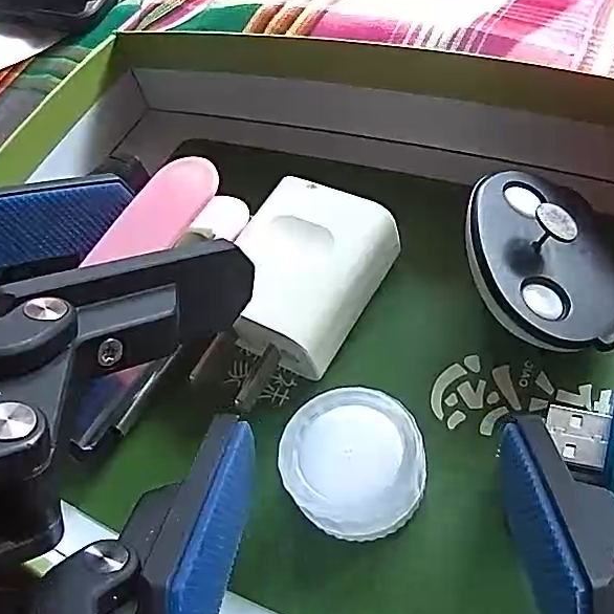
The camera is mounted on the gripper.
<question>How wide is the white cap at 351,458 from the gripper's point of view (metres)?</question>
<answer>Maybe 0.03m.</answer>
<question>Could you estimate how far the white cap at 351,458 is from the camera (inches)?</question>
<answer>5in from the camera.</answer>
